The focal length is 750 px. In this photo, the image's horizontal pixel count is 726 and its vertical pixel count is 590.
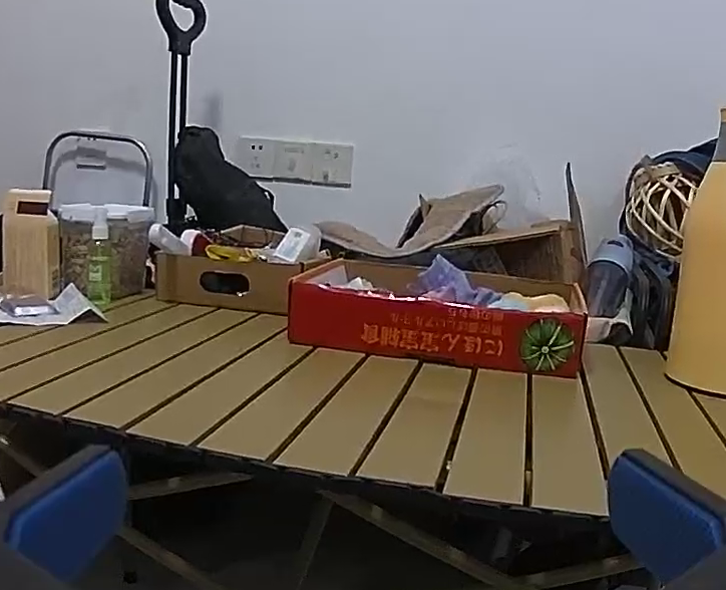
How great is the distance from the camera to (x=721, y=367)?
72.3cm

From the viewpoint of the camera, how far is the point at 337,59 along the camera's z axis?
1532 millimetres

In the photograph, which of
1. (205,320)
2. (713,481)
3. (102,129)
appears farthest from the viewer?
(102,129)

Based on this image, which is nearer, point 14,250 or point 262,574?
point 262,574

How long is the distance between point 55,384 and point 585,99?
1.196 m

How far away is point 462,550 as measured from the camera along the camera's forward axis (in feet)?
1.822

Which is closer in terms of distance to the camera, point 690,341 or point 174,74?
point 690,341

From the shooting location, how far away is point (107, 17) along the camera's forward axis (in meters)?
1.613

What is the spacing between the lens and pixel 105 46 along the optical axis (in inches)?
63.93

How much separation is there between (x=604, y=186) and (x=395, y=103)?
18.25 inches

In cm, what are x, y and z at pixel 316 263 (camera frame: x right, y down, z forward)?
(-6.3, -4.2, 100.6)

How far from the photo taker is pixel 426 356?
2.626 ft

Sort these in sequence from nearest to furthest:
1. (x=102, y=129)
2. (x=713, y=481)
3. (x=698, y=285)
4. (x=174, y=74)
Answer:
1. (x=713, y=481)
2. (x=698, y=285)
3. (x=174, y=74)
4. (x=102, y=129)

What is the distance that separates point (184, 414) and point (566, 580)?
12.57 inches

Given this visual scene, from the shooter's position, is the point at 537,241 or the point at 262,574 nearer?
the point at 262,574

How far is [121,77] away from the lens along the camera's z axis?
162.8 cm

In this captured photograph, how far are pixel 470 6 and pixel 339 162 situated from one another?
0.431 meters

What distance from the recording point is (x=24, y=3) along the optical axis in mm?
1644

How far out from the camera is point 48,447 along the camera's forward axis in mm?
570

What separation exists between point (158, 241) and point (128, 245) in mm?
85

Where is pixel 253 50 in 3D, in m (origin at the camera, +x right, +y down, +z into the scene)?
(-0.241, -0.533, 1.564)

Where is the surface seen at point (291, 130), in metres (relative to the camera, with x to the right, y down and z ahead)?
(-0.154, -0.351, 1.576)

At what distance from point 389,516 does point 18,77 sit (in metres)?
1.593
